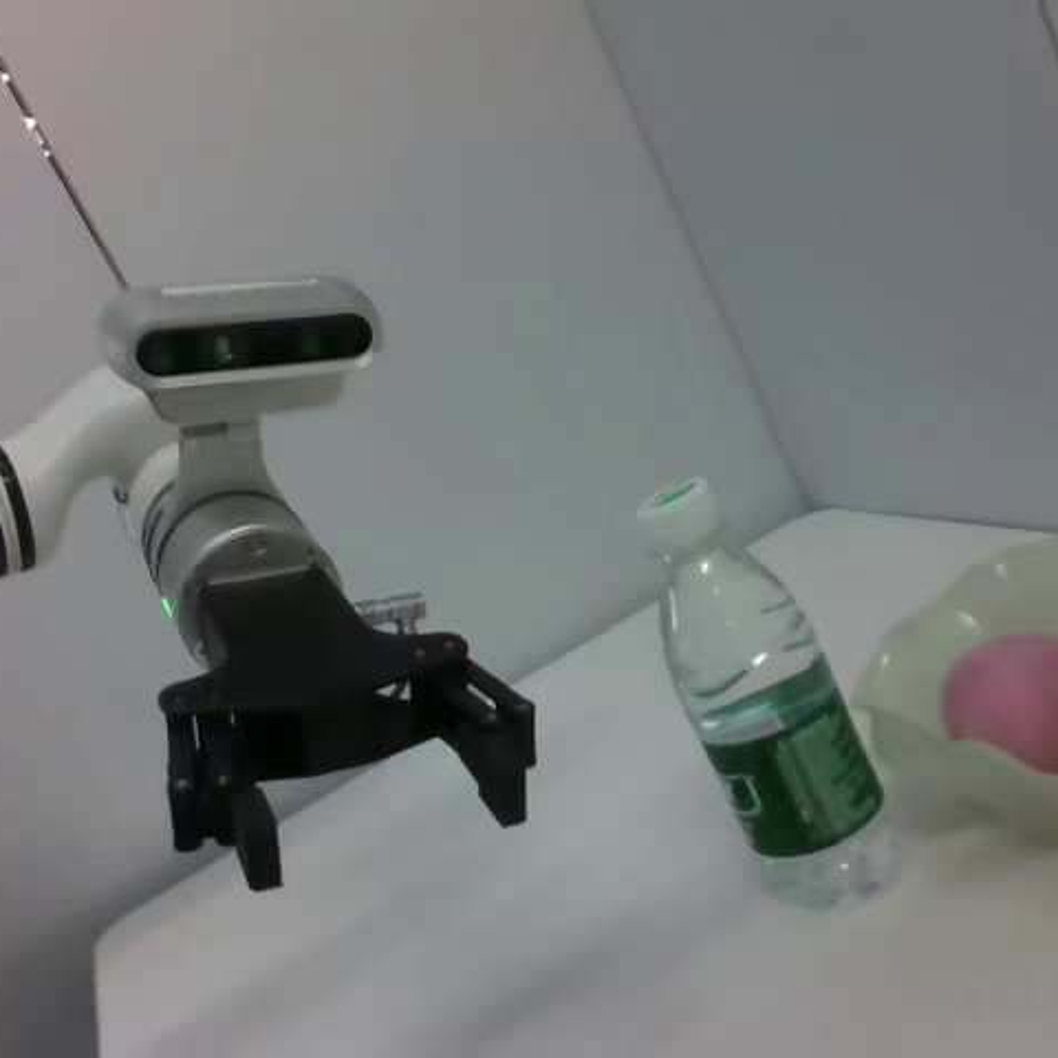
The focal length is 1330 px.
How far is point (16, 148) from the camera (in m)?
0.83
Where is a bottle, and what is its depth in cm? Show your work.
Location: (750, 673)
Opposite edges: (670, 487), (849, 902)
Apparent size = sqrt((849 - 670)**2 + (902 - 487)**2) = 452 px
True size ~ 18.0 cm
Distance = focal length * true size / apparent size = 1330 * 18.0 / 452 = 53.0 cm
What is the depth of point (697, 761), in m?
0.71
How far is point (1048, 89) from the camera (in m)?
0.62
